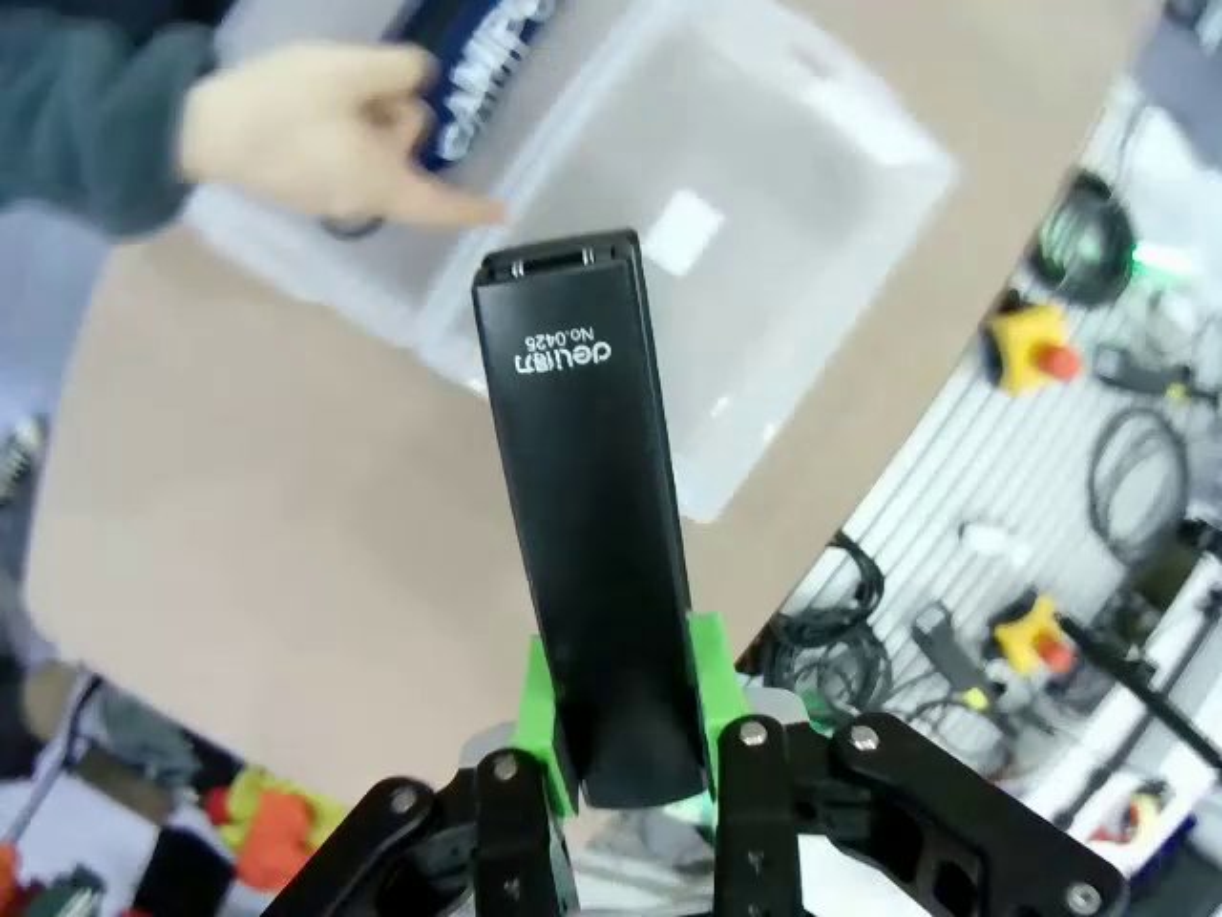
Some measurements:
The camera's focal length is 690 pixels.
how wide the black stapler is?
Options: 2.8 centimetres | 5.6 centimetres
2.8 centimetres
